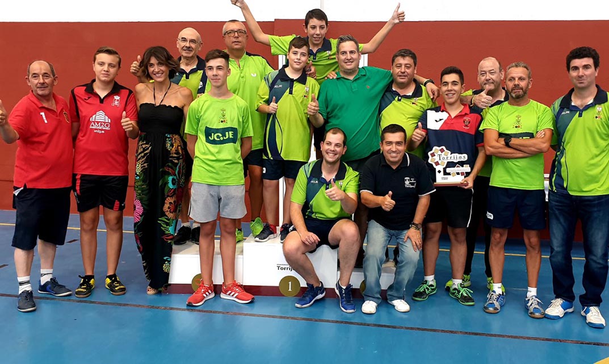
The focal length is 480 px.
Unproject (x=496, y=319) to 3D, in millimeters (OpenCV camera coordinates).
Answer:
(1324, 952, 3279)

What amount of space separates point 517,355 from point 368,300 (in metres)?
1.04

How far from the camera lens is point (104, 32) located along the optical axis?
6.43m

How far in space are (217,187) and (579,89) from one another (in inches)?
101

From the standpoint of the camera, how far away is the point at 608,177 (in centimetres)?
311

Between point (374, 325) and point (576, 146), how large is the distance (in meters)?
1.79

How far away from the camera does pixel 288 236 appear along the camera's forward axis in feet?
11.5

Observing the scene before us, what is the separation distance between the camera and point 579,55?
309 cm

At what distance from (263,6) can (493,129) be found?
385 centimetres

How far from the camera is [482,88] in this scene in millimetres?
3867

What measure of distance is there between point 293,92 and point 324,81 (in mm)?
270

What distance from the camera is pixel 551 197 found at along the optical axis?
330 centimetres

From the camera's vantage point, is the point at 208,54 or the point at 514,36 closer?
the point at 208,54

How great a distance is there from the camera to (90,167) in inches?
139

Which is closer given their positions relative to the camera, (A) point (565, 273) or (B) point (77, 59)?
(A) point (565, 273)

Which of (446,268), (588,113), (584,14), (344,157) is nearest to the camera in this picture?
(588,113)

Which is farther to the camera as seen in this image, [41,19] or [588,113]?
[41,19]

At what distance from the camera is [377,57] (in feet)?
19.5

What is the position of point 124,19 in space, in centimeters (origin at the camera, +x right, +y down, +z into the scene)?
(-243, -219, 640)

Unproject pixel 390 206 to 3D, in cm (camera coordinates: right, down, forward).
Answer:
(59, 17, 324)

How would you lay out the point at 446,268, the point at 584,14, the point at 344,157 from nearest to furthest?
1. the point at 344,157
2. the point at 446,268
3. the point at 584,14

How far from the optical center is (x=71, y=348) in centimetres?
281

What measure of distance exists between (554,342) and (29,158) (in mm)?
3715
